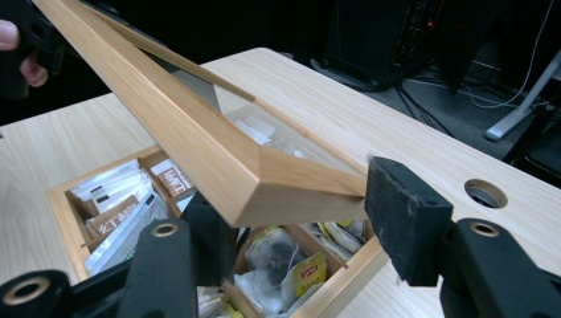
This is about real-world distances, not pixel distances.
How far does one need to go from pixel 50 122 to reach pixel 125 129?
0.122 meters

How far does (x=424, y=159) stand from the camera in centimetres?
41.3

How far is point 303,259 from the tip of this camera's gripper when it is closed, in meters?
0.140

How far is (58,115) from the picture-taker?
46.2 centimetres

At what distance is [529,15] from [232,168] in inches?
89.07

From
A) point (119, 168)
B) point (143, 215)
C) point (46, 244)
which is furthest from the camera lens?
point (46, 244)

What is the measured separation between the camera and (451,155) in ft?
1.385

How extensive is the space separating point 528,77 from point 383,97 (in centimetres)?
89.1

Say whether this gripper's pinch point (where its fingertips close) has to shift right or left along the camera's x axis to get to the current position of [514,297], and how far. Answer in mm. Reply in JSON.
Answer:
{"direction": "right", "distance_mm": 29}

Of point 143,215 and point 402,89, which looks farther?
point 402,89

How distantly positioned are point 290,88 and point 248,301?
1.407ft

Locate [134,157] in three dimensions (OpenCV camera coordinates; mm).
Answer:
(-146, -2, 287)

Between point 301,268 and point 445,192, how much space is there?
25.7 cm

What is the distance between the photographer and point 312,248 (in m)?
0.229

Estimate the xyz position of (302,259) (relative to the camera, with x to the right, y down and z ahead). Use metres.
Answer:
(0.018, 0.080, 0.230)

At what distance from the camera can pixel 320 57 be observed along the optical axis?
1.933 metres

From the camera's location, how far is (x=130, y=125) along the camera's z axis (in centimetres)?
45.0

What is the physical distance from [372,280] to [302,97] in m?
0.343

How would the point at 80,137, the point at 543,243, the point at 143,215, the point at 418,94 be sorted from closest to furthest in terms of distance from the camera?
1. the point at 143,215
2. the point at 543,243
3. the point at 80,137
4. the point at 418,94

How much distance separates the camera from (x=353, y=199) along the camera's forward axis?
0.101m

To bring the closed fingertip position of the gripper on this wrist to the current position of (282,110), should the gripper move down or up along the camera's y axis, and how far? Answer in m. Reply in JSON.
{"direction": "up", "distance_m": 0.089}

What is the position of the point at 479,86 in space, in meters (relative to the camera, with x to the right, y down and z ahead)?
(1.324, -0.476, 1.891)

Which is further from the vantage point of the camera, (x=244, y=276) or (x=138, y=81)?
(x=244, y=276)

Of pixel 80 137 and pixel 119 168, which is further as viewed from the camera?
pixel 80 137

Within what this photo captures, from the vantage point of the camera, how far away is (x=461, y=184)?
37.9cm

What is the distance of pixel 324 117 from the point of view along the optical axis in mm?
482

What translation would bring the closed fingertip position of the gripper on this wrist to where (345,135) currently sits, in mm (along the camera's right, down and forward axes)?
(94, -42, 335)
